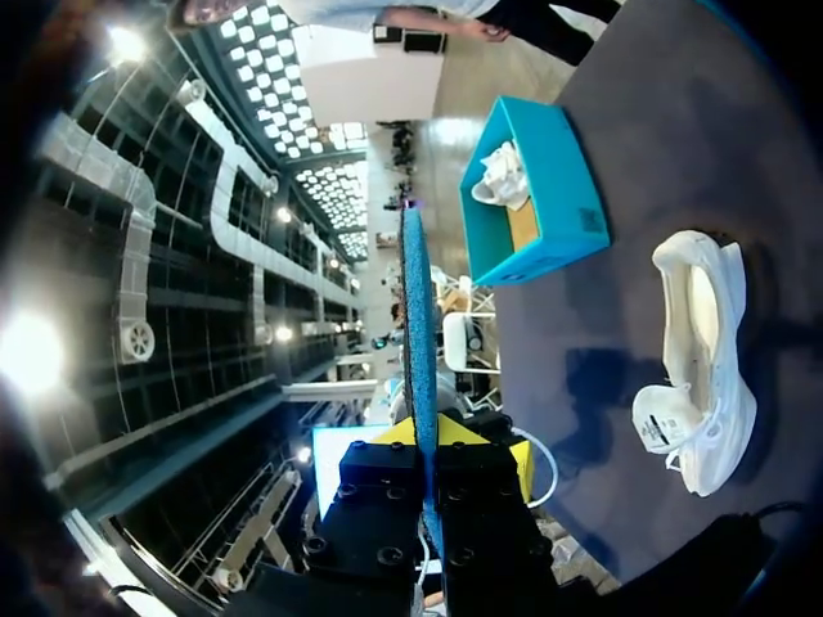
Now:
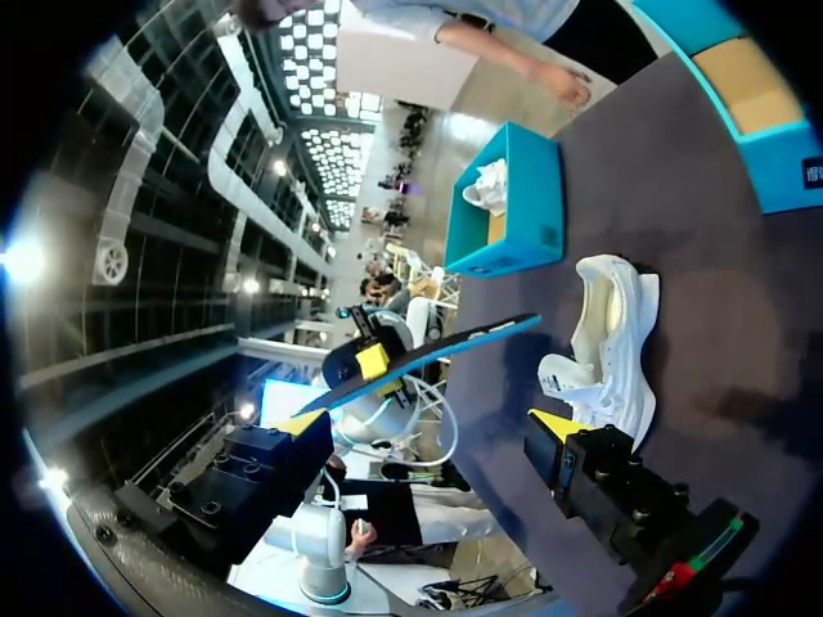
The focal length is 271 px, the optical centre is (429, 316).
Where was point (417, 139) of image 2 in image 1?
[409, 155]
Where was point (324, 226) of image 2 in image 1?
[342, 261]
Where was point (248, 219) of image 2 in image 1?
[265, 270]
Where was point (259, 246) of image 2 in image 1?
[282, 294]
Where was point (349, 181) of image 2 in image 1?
[355, 212]
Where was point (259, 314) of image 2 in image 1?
[297, 359]
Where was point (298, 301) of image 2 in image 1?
[334, 338]
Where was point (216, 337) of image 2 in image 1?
[259, 390]
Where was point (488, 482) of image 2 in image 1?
[569, 513]
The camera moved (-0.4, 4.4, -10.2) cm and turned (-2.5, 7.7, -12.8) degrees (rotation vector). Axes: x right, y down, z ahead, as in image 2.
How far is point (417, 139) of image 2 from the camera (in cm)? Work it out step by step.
Same point in image 1: (409, 155)
Lens distortion: too large to triangulate
Depth by eye ≈ 628.3 cm
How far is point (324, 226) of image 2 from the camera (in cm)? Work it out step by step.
Same point in image 1: (342, 261)
Lens distortion: too large to triangulate
Depth by eye ≈ 722.1 cm
